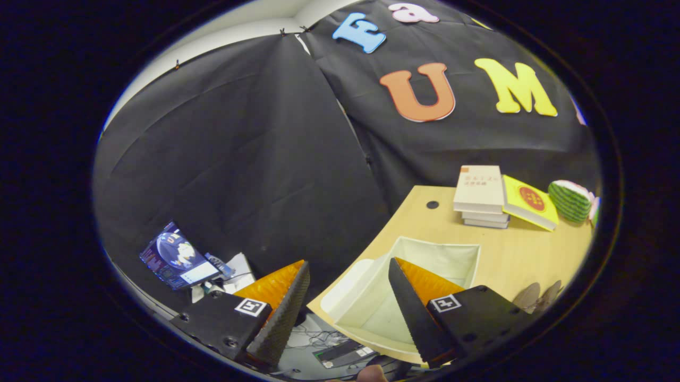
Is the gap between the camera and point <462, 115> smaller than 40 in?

yep

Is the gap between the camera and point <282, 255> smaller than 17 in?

nope

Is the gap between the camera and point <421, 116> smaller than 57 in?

yep

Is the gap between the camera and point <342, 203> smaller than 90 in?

yep

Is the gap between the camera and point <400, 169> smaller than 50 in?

yep

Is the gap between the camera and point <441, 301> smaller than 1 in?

nope

